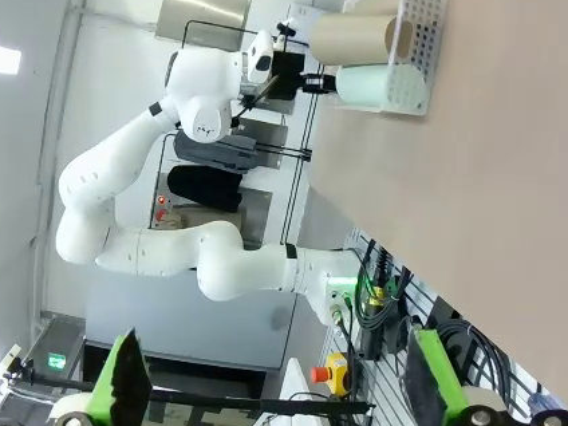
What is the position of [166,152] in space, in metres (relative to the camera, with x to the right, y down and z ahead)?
(-1.060, -0.546, 4.272)

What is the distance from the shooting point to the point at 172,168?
14.084 feet

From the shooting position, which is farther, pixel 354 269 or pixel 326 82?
pixel 354 269

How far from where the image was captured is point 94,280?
4.15m

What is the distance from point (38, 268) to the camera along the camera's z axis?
412.8 cm

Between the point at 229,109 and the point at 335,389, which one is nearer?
the point at 229,109

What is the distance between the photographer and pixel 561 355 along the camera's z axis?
1.095 feet

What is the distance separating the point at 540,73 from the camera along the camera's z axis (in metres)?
0.41

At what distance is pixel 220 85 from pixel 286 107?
362.2cm

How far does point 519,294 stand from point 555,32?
0.25 meters

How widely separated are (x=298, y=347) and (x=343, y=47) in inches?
146.37

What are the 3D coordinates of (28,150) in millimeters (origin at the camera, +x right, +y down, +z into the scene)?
(-2057, -486, 3514)

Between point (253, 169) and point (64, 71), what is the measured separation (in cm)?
194.4

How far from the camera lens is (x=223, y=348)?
4422 mm

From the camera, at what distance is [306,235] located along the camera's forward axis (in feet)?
14.39

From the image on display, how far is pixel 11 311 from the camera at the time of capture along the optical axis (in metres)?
3.61

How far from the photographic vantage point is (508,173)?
0.45m

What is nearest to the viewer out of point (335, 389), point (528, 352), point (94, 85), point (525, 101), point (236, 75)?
point (528, 352)

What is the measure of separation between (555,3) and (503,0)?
101 millimetres

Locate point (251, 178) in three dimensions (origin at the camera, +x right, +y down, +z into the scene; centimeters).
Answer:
(-30.2, -31.3, 444.4)

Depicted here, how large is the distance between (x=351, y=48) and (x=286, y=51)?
0.18 meters

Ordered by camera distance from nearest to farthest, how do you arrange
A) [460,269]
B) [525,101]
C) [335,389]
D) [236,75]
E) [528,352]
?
[528,352] < [525,101] < [460,269] < [236,75] < [335,389]

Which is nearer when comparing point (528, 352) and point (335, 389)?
point (528, 352)
